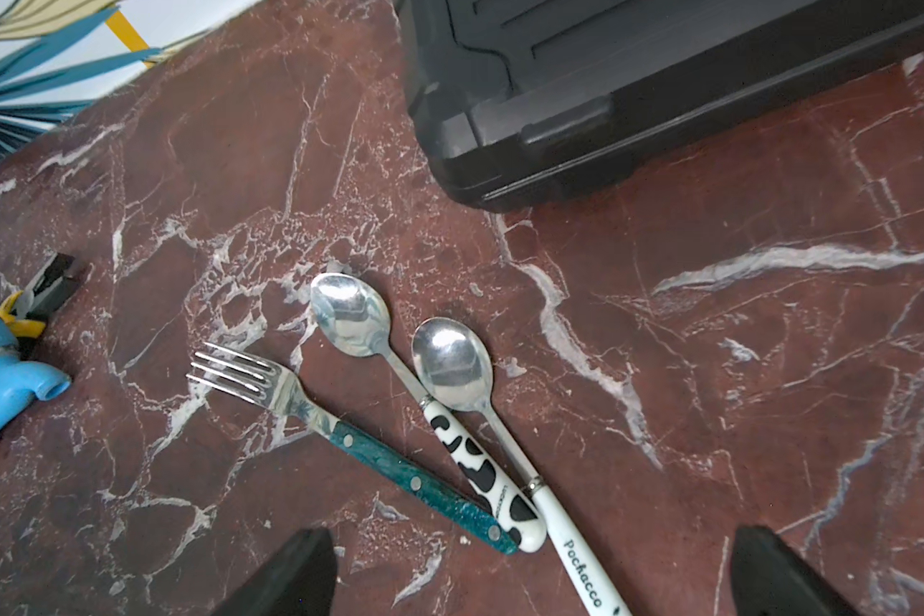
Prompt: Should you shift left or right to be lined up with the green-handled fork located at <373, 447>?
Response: Left

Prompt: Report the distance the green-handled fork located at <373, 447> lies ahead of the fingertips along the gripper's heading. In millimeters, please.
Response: Roughly 125mm

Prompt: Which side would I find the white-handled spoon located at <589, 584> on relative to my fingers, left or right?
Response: Right

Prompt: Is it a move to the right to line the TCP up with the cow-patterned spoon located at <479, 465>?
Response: No

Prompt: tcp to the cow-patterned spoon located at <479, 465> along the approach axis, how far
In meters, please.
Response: Roughly 0.102m

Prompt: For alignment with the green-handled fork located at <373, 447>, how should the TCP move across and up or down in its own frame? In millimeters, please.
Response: Left by 83mm / down by 100mm

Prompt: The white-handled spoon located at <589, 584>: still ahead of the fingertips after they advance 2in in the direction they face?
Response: Yes

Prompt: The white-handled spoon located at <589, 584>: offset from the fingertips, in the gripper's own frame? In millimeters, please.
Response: Right by 24mm / down by 105mm / forward by 61mm

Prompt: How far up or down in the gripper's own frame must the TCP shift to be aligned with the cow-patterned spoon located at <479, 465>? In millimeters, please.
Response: Down by 87mm

